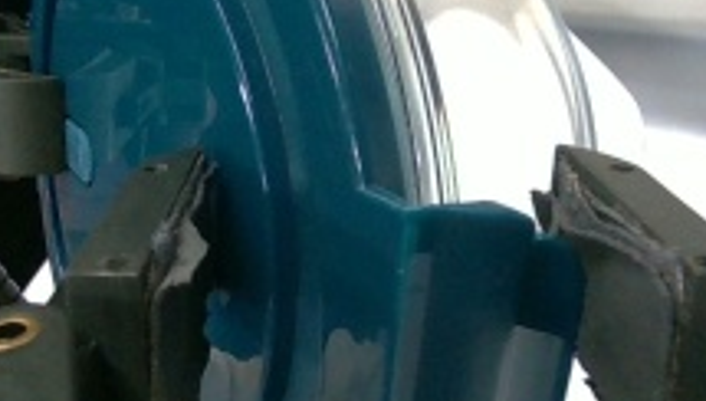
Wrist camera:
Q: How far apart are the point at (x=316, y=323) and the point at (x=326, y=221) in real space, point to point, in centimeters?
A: 1.3
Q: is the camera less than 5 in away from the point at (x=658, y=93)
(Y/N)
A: N
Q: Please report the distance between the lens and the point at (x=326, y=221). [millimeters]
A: 81
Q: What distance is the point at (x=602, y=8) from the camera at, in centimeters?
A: 32.5
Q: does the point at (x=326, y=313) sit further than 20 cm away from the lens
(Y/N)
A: N
